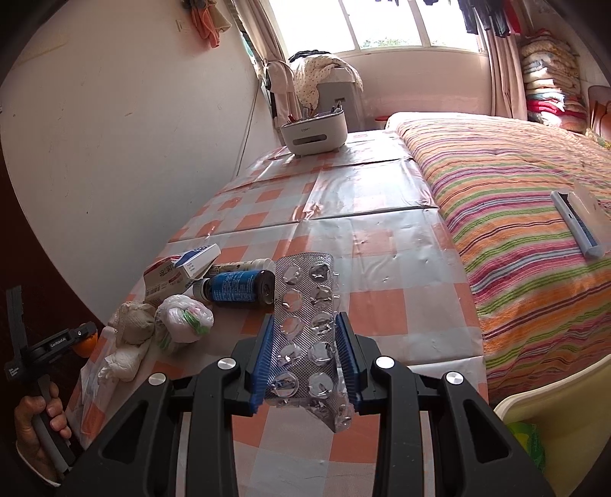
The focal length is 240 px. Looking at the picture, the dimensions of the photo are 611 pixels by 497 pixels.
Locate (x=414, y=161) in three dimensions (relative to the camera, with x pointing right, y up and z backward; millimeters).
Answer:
(263, 238, -488)

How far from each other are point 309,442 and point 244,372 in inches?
4.66

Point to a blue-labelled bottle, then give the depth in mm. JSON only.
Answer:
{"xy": [237, 287], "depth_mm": 238}

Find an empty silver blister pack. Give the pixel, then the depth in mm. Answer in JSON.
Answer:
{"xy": [307, 321], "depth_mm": 112}

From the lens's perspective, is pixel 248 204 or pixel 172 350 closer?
pixel 172 350

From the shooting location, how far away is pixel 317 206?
16.40 inches

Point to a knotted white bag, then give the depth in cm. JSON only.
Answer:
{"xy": [183, 321], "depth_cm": 19.0}

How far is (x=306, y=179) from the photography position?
0.55 meters

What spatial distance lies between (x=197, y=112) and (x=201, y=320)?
38.54 inches

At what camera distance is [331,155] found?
2.171 ft

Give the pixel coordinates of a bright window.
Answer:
(382,23)

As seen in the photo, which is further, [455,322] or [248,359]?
[455,322]

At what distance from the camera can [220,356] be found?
222 millimetres

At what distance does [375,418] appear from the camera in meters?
0.14

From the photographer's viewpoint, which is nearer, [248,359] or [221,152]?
[248,359]

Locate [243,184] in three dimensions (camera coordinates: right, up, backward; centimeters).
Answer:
(-18.1, 22.0, -64.8)

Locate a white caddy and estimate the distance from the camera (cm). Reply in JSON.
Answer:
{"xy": [313, 133], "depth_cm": 64.4}

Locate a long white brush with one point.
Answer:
(576, 226)

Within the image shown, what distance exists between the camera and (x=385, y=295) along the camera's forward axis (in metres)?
0.23

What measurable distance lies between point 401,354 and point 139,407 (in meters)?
0.19

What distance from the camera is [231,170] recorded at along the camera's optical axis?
1.04 metres

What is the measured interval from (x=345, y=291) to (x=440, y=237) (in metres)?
0.15

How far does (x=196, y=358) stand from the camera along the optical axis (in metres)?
0.23
